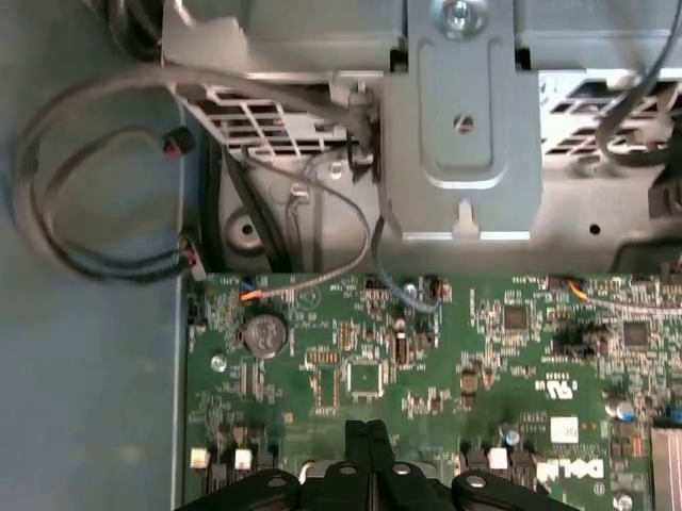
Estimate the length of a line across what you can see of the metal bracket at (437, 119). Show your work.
Real span ≈ 4.9 cm
Edge pixels: (382, 119), (538, 119)
Apparent span = 538 - 382 = 156 px
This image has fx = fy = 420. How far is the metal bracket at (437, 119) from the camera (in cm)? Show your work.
Distance = focal length * real span / apparent span = 420 * 4.9 / 156 = 13.2 cm
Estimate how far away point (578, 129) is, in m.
0.18
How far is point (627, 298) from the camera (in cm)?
20.5
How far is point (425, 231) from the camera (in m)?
0.13
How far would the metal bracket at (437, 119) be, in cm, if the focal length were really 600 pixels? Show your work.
Distance = focal length * real span / apparent span = 600 * 4.9 / 156 = 18.8 cm
